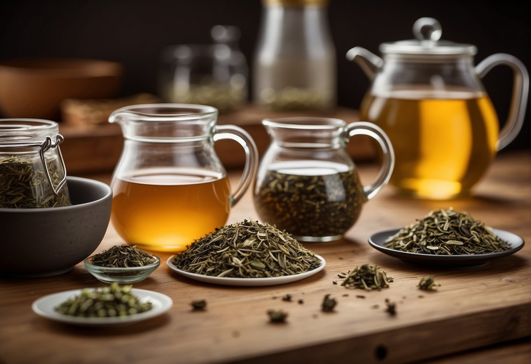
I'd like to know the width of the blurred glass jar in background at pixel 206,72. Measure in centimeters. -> 9.2 cm
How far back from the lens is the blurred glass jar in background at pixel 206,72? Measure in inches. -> 55.6 in
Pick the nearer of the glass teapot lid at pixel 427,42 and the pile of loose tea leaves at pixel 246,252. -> the pile of loose tea leaves
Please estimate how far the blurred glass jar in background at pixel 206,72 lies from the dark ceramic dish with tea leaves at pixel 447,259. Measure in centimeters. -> 63.7 cm
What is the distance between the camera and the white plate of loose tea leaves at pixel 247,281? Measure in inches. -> 32.0 in
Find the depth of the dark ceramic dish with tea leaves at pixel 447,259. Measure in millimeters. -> 854 mm
